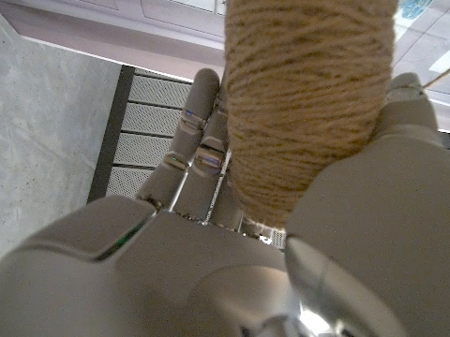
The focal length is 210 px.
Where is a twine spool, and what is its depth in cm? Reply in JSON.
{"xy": [309, 48], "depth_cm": 6.1}
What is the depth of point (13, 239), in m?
0.686
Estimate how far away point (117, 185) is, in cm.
114.7
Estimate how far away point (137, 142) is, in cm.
123.2
